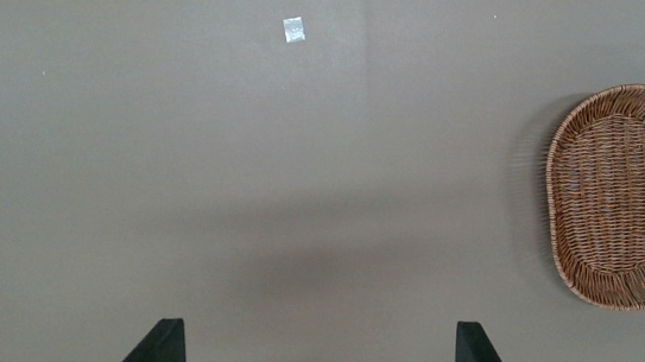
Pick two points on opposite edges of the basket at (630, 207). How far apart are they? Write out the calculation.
Real span ≈ 29.3 cm
Edges: (630, 86), (630, 309)
Span in pixels = 309 − 86 = 223 px
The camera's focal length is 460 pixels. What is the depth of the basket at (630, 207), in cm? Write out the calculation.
Distance from the camera = focal length × real span ÷ span in pixels = 460 × 29.3 ÷ 223 = 60.4 cm
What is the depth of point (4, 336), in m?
0.610
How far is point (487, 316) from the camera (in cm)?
64.6
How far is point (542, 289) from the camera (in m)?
0.638
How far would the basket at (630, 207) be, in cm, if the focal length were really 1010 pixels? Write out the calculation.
Distance from the camera = focal length × real span ÷ span in pixels = 1010 × 29.3 ÷ 223 = 132.7 cm
